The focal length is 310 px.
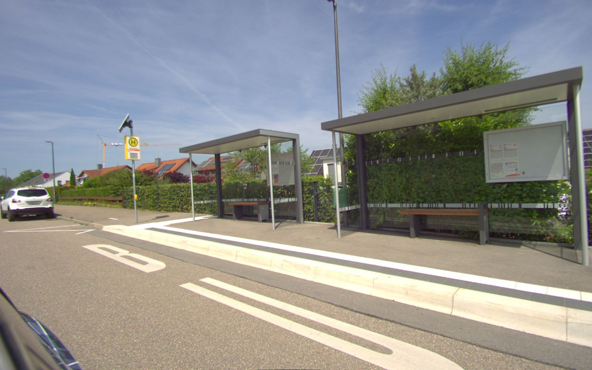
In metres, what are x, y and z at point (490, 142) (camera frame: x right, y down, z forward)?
(3.83, -0.78, 5.92)

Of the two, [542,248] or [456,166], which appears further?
[456,166]

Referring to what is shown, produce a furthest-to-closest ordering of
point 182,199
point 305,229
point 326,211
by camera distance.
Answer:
point 182,199, point 326,211, point 305,229

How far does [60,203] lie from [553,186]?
1468 inches

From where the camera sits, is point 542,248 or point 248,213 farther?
point 248,213

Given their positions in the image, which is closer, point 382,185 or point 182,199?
point 382,185

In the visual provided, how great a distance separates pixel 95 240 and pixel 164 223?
2341 millimetres

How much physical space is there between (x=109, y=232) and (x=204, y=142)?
4750mm

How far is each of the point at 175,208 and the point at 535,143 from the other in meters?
14.3

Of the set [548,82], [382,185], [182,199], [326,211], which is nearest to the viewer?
[548,82]

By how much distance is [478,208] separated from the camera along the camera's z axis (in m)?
6.15

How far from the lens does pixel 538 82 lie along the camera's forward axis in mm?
4242

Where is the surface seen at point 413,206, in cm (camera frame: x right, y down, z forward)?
(276, 51, 698)

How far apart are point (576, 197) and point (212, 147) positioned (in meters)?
8.68

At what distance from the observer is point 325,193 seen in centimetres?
986

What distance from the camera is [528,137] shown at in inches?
218

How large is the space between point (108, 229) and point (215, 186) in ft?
13.8

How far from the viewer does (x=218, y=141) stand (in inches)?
359

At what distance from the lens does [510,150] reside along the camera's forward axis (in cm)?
570

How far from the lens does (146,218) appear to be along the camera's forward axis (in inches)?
527

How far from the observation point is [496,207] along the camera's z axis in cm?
590

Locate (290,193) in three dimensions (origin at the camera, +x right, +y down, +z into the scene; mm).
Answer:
(-36, 334, 10689)

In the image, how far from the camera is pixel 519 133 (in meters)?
5.61
